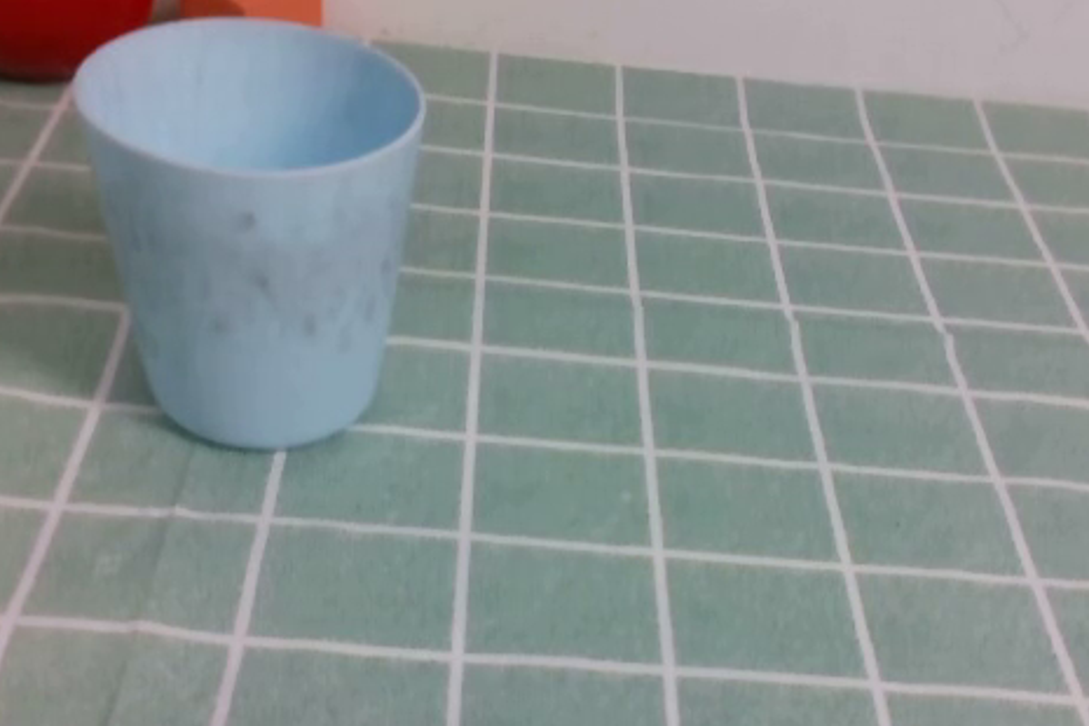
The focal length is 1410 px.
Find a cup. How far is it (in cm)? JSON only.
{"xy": [251, 223], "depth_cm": 31.5}
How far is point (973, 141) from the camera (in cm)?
58.2
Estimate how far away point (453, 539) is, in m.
0.358
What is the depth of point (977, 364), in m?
0.457
